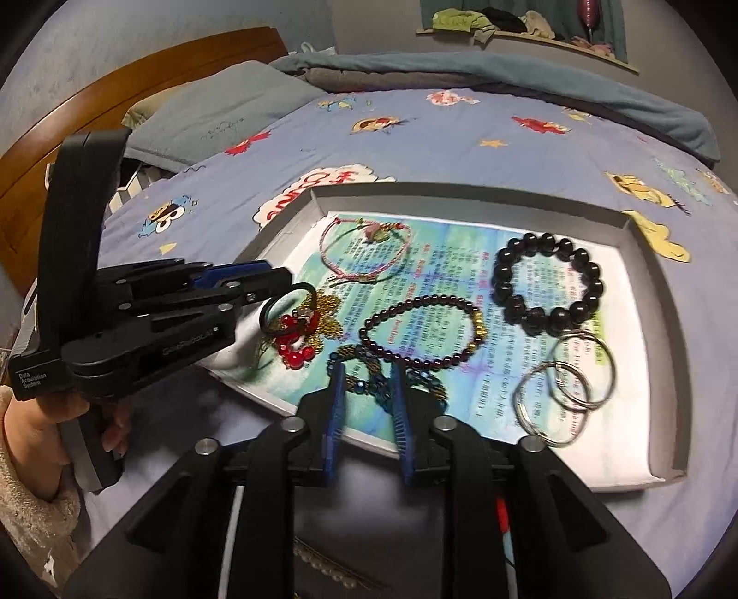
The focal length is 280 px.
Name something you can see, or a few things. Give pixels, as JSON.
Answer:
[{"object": "wooden headboard", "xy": [139, 83]}]

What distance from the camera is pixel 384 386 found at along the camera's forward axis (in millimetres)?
143

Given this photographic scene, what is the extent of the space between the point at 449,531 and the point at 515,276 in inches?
6.58

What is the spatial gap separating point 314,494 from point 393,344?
0.093m

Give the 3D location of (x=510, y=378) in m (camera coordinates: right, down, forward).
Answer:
(0.076, 0.040, 0.131)

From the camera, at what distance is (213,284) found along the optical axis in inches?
6.22

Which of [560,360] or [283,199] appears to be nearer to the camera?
[560,360]

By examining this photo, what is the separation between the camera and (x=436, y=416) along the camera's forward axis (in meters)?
0.084

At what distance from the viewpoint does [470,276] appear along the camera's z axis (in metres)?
0.184

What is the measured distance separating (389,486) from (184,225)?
0.403 metres

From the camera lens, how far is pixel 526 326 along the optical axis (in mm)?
148

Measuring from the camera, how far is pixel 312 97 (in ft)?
2.717

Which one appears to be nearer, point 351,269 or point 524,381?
point 524,381

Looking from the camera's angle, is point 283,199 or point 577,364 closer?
point 577,364

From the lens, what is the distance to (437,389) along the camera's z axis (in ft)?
0.451

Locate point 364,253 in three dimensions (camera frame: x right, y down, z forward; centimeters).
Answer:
(-0.1, -3.8, 22.1)

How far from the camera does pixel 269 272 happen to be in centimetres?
17.1

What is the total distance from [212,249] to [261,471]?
279 millimetres
